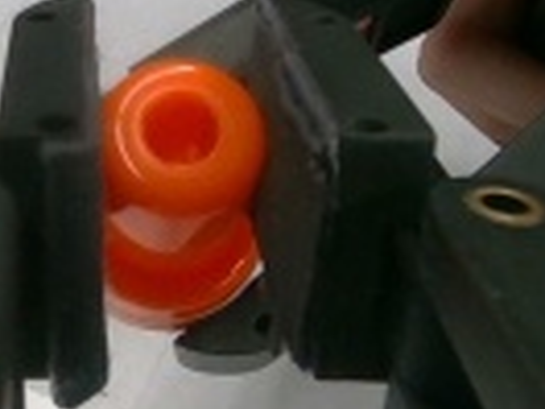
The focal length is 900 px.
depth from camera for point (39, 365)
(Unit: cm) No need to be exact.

9 cm

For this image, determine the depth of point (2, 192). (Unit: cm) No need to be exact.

8 cm

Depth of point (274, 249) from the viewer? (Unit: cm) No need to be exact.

10 cm

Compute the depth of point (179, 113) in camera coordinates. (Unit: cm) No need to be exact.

10 cm

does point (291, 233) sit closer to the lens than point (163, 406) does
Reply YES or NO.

YES

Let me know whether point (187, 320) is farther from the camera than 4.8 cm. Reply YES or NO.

YES

